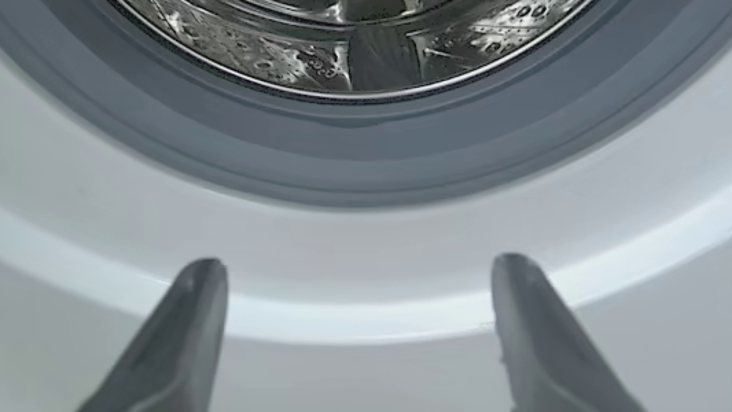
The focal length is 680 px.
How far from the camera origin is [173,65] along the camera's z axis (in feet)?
1.10

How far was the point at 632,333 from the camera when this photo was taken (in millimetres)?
374

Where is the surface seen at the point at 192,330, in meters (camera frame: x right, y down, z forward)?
(-0.024, 0.017, 0.094)

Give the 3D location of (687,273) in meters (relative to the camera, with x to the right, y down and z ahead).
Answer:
(0.163, 0.035, 0.342)

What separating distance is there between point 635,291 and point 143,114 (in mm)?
256

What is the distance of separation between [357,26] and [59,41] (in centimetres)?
42.3

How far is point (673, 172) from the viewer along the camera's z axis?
0.33 m

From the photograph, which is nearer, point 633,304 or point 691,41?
point 691,41

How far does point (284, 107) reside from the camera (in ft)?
1.17

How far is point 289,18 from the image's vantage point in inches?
26.14

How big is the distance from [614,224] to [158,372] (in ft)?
0.99

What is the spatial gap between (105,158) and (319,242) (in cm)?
10.9

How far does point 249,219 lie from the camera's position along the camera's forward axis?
336 mm

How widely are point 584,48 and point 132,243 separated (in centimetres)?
24.0

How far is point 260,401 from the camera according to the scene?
15.77 inches

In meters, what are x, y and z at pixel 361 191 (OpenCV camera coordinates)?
(-0.003, -0.007, 0.327)

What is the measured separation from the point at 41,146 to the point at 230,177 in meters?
0.08

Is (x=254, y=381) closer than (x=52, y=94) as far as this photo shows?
No

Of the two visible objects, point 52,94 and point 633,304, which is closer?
point 52,94

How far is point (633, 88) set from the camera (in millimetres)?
293

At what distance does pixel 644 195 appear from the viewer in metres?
0.33
